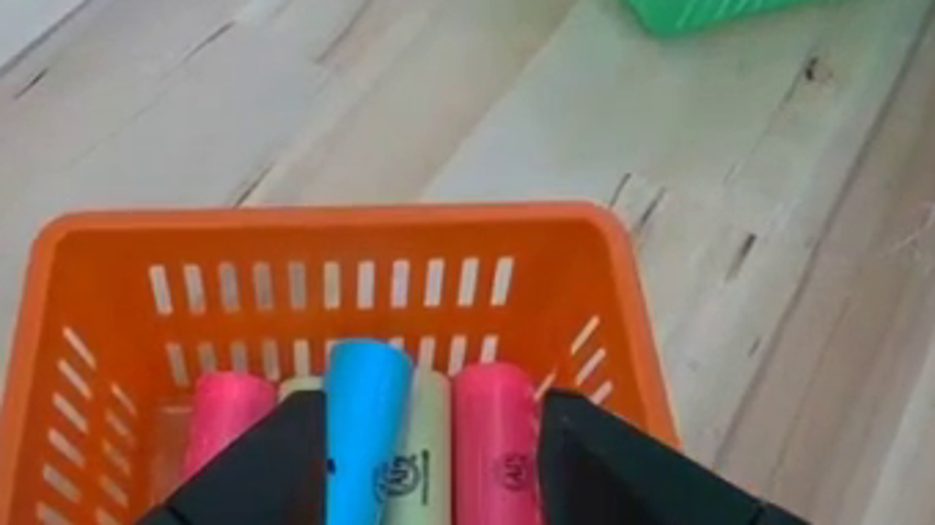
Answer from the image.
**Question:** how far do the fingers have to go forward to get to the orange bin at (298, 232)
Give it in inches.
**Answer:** 2.7

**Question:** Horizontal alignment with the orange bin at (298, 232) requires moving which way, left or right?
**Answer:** left

